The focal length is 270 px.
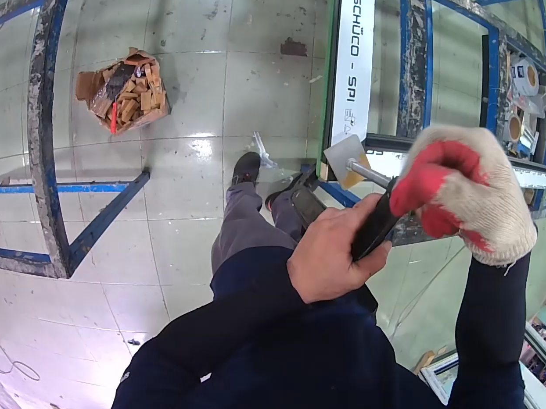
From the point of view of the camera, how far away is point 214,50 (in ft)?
3.527

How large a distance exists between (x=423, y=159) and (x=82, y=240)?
730mm

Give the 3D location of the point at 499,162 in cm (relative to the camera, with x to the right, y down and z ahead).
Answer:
(14.8, -2.8, 13.0)

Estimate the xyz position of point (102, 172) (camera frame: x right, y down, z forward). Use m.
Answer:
(-0.846, -0.156, 1.139)

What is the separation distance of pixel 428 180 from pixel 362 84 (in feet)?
1.091

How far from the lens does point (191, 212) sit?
1.309 meters

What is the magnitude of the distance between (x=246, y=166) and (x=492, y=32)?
3.727 feet

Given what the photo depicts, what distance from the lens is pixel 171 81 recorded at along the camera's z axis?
109.3 cm

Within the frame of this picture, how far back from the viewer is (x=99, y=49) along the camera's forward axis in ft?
3.122

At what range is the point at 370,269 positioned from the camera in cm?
26.4

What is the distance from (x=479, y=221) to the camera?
129 mm

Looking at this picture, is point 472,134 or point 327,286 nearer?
point 472,134

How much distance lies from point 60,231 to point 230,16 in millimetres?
1124

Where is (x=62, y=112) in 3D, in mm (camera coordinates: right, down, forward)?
(-1089, -456, 1005)

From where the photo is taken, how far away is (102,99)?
0.854m

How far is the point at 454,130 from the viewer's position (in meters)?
0.138

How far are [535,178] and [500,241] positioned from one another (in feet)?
2.663

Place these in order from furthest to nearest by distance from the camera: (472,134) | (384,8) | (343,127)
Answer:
(384,8)
(343,127)
(472,134)

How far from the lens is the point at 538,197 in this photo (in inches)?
26.96

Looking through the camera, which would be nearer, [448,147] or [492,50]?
[448,147]

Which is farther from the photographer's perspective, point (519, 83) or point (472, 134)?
point (519, 83)

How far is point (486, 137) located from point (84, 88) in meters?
1.149

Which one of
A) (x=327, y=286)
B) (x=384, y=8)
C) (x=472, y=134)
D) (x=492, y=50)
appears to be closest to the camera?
(x=472, y=134)
